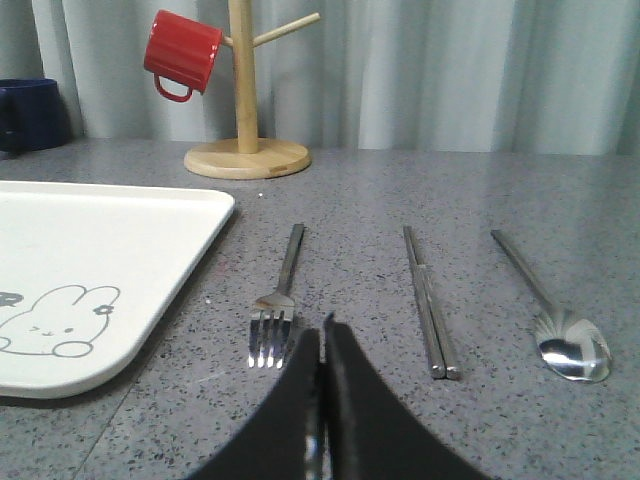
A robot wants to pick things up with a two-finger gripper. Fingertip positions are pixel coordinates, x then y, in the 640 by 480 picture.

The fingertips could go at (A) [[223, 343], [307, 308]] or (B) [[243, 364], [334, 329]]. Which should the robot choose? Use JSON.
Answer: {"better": "A", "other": "slips"}

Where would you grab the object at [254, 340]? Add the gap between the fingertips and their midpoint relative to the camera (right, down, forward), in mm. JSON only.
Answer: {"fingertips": [[233, 323], [313, 326]], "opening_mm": 46, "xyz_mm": [-25, 56, 284]}

